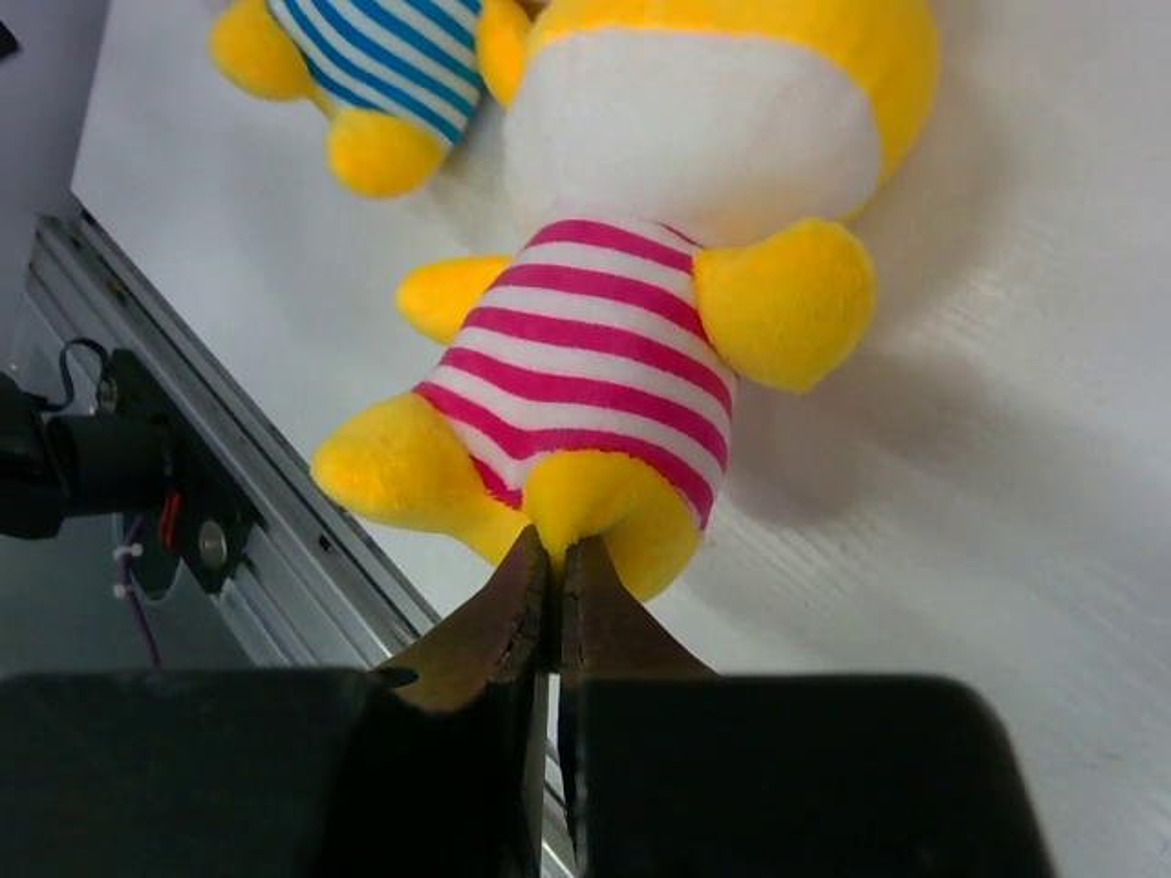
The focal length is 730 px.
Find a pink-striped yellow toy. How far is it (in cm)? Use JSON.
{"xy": [698, 141], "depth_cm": 15.7}
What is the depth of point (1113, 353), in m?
0.183
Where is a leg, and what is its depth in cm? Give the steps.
Position in the image: (253, 53)
Endpoints: (229, 79), (287, 39)
Apparent size = √((287 − 229)² + (79 − 39)²) = 70 px
True size ≈ 2.8 cm
Depth = focal length × true size / apparent size = 730 × 2.8 / 70 = 29.2 cm
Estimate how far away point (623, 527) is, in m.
0.138
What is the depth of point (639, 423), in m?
0.145
